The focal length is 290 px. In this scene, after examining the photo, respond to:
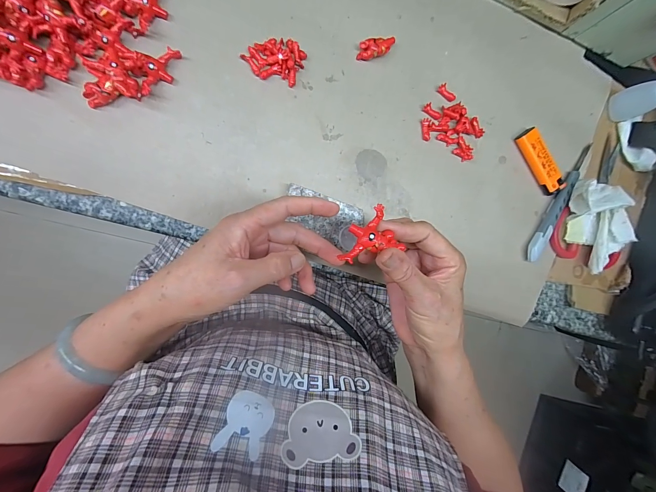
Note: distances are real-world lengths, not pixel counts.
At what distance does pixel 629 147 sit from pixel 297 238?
43.6cm

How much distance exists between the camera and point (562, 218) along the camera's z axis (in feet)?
1.128

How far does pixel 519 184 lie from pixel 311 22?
29.4 cm

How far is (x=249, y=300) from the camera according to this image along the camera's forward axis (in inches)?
13.39

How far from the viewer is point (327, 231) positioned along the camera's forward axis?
0.965ft

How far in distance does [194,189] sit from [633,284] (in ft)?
1.772

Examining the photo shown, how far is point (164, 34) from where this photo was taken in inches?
10.88

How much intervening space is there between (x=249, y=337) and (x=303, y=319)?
0.103m

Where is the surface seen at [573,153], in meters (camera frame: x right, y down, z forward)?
(0.301, -0.113, 0.354)

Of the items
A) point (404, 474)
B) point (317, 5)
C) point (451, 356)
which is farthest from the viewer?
point (317, 5)

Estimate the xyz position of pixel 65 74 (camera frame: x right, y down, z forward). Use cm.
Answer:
(-23.7, -15.5, 26.0)

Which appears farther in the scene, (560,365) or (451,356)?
(560,365)

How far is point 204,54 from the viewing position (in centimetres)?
28.3

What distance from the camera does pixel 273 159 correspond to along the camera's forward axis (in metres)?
0.297

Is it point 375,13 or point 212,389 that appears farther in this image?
point 375,13

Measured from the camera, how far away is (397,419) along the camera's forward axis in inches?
8.58

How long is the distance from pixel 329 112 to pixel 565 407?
1.539m

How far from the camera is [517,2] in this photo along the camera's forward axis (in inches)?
12.82

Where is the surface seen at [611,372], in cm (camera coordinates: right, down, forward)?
(120.3, 53.5, 122.3)

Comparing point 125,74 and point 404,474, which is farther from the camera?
point 125,74

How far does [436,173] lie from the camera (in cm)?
32.8

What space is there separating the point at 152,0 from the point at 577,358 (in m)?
1.819

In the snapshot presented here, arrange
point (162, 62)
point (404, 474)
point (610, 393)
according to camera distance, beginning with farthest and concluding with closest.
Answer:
1. point (610, 393)
2. point (162, 62)
3. point (404, 474)
